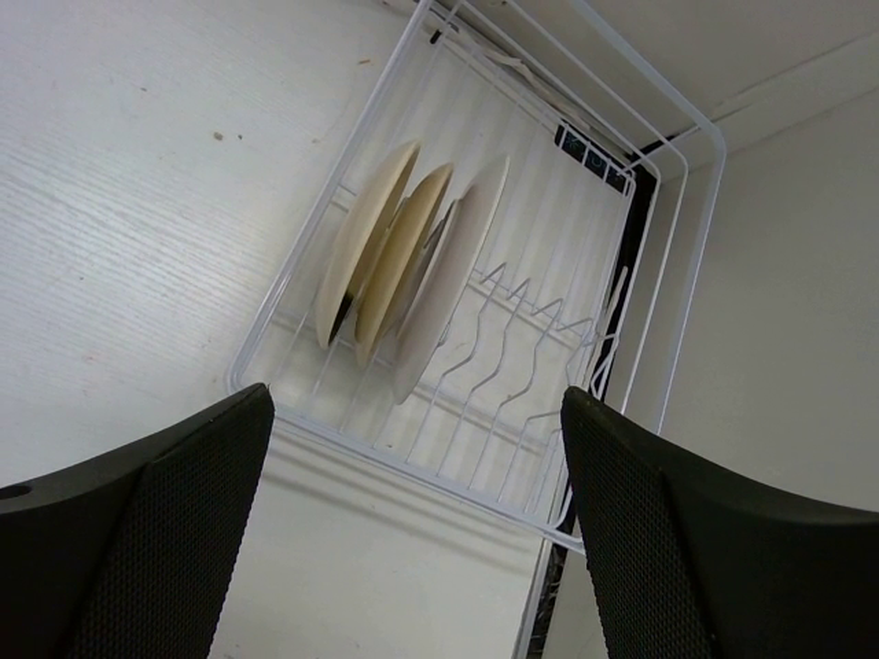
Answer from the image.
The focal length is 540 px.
Based on the image, should the gripper go right or left to line up with the beige plate located at (398, 260)?
Answer: Left.
In the photo, do the fingertips sit to the right or to the left of the dish rack located at (474, 433)?
Answer: Left.
quick depth q: does the white plate located at (429, 319) need to go farther from the cam or closer to the cam to get to the dish rack located at (474, 433)?
Answer: Farther.
Looking at the beige plate located at (398, 260), would the dish rack located at (474, 433) have to come closer to the camera or go farther from it to end up there?
Answer: Closer.
in the photo, does the white plate located at (429, 319) have to go down or up to get to the dish rack located at (474, 433)?
Answer: Down.
